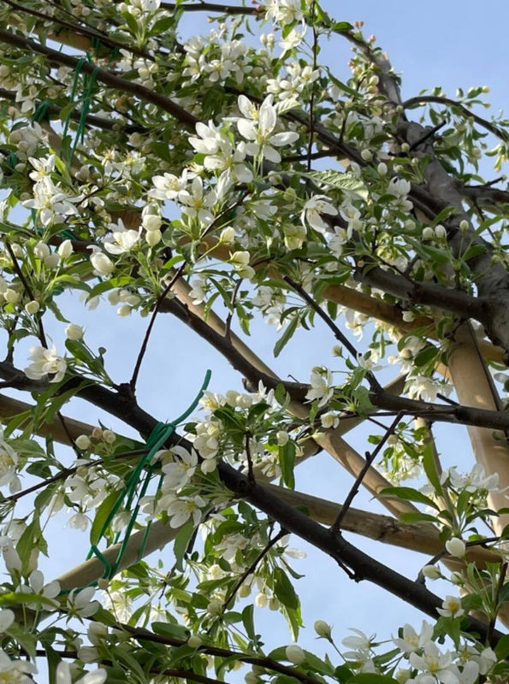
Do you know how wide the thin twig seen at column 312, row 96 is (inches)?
0.1 in
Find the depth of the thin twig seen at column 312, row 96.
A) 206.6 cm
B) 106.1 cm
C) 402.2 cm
B)
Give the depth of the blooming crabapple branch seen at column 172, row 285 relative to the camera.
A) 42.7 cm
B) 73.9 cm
B)
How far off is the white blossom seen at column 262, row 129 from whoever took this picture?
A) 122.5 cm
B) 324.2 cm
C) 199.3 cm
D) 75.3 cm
D)
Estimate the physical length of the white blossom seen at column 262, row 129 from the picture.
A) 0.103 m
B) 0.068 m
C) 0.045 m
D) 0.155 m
C)
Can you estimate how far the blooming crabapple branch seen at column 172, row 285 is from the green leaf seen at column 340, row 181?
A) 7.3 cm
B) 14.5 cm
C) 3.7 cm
B)
